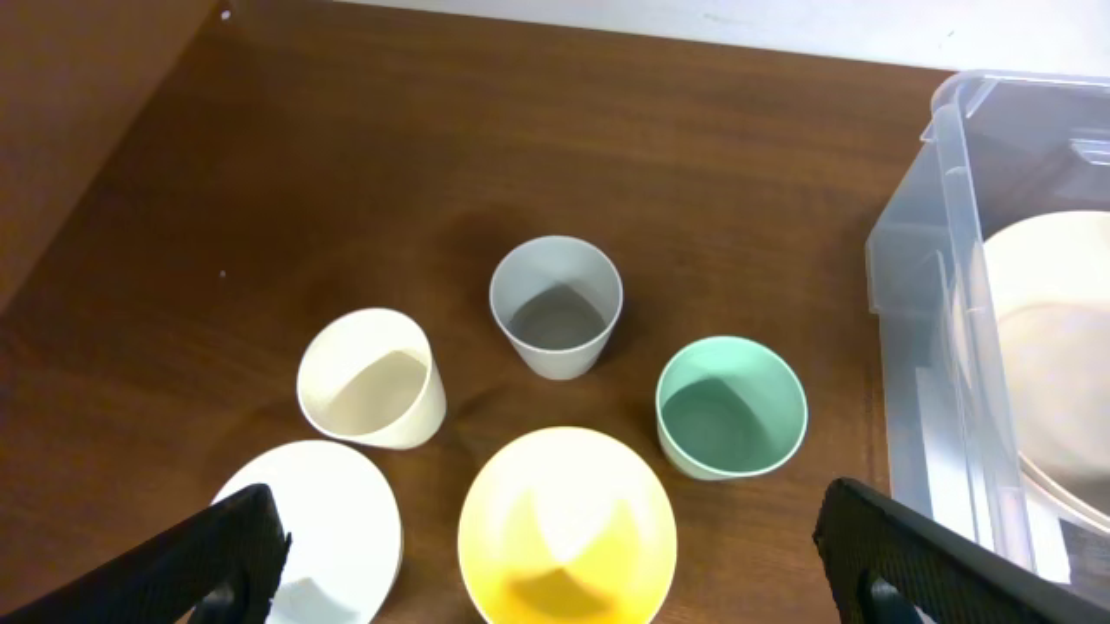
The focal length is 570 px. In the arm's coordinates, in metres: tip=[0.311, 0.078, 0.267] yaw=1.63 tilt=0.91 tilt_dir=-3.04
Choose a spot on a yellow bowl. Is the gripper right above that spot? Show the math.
Yellow bowl: at (568, 543)
Where the gripper would land: (581, 567)
Gap right in the picture ≈ -0.008 m
Gap up in the picture ≈ 0.014 m
Picture right, in the arm's axes = (cos(yaw), sin(yaw)) = (cos(1.63), sin(1.63)) = (-0.059, 0.998)
Picture up, in the arm's axes = (-sin(yaw), cos(yaw)) = (-0.998, -0.059)
Move = gap right × picture right + gap up × picture up = -0.008 × (-0.059, 0.998) + 0.014 × (-0.998, -0.059) = (-0.013, -0.009) m
New position = tip + move = (0.311, 0.078) + (-0.013, -0.009) = (0.298, 0.069) m
Length of the move = √((-0.013)² + (-0.009)²) = 0.016 m
Lined up (within 0.02 m)? 0.016 < 0.02, so yes
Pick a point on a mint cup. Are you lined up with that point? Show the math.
Mint cup: at (731, 397)
Where the gripper would land: (581, 567)
Gap right in the picture ≈ 0.100 m
Gap up in the picture ≈ 0.102 m
Picture right, in the arm's axes = (cos(yaw), sin(yaw)) = (cos(1.63), sin(1.63)) = (-0.059, 0.998)
Picture up, in the arm's axes = (-sin(yaw), cos(yaw)) = (-0.998, -0.059)
Move = gap right × picture right + gap up × picture up = 0.100 × (-0.059, 0.998) + 0.102 × (-0.998, -0.059) = (-0.108, 0.094) m
New position = tip + move = (0.311, 0.078) + (-0.108, 0.094) = (0.203, 0.172) m
Length of the move = √((-0.108)² + 0.094²) = 0.143 m
Lined up (within 0.02 m)? 0.143 ≥ 0.02, so no
